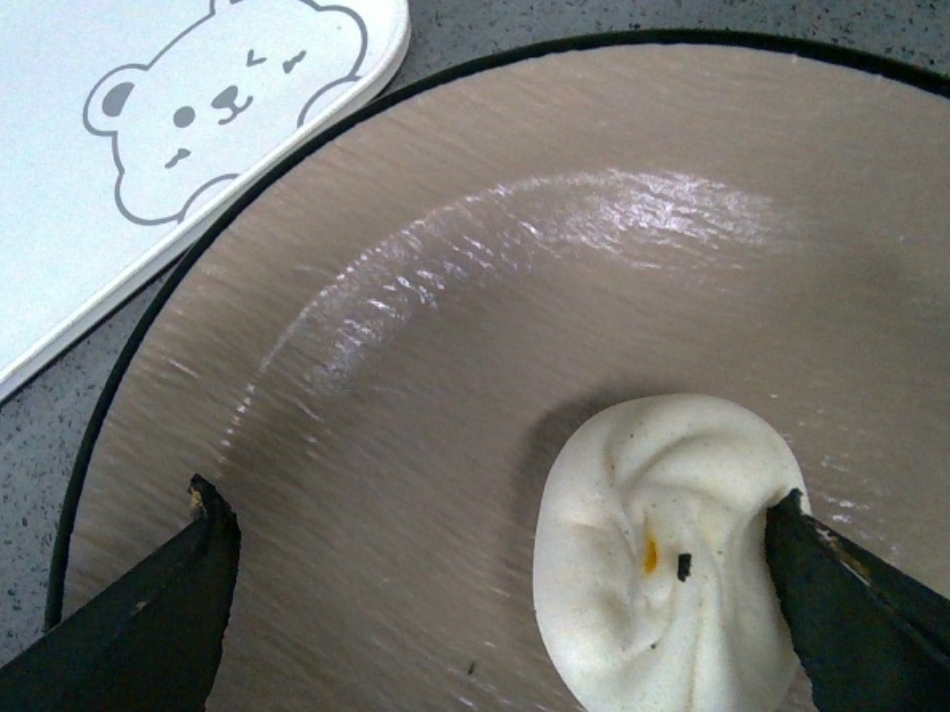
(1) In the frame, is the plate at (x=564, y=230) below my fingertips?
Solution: No.
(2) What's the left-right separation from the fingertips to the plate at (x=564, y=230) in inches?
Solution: 0.8 inches to the right.
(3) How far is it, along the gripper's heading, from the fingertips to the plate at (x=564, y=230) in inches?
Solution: ~2.9 inches.
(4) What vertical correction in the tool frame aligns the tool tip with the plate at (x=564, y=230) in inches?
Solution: 1.1 inches up.
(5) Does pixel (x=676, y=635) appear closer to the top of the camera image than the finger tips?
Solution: No.
